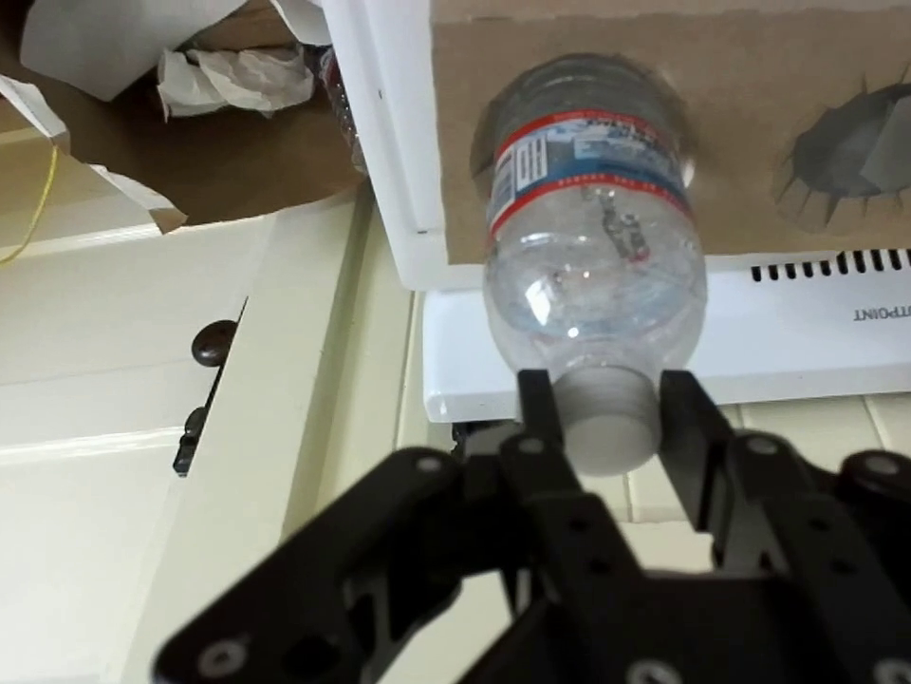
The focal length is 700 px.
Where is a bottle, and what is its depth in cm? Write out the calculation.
Location: (595, 267)
Endpoints: (485, 265), (704, 265)
Size in pixels = 704 - 485 = 219 px
Real size ≈ 6.0 cm
Distance = focal length · real size / size in pixels = 700 · 6.0 / 219 = 19.2 cm
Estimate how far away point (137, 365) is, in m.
0.801
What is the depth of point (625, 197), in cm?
18.6
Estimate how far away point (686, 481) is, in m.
0.148
